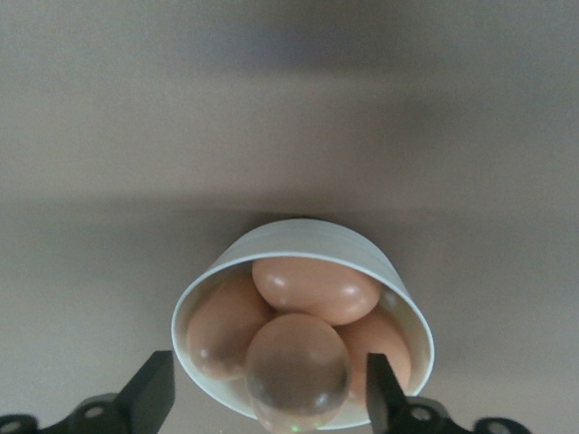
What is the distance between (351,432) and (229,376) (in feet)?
0.513

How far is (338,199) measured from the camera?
0.181m

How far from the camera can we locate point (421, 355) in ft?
0.560

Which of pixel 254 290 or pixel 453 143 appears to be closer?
pixel 453 143

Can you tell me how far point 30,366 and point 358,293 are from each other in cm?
26.7

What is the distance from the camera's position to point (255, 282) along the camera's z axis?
17.4cm

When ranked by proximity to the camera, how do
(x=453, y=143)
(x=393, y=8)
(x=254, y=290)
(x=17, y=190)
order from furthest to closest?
(x=17, y=190) → (x=254, y=290) → (x=453, y=143) → (x=393, y=8)

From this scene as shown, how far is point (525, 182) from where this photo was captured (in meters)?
0.166

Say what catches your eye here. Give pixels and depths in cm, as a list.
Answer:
- topmost egg (296,369): 13.8 cm

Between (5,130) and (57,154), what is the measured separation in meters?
0.025

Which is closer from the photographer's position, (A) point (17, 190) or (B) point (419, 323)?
(B) point (419, 323)

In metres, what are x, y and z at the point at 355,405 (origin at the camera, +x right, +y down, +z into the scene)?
(0.032, 0.090, 0.181)

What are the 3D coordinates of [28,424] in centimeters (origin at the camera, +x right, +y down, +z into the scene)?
(-7.0, 5.6, 10.3)

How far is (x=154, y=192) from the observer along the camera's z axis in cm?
19.3

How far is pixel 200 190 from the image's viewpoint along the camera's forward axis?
189mm

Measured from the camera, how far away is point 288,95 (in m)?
0.161

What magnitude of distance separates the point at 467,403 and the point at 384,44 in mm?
229

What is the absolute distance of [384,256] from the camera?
186 millimetres
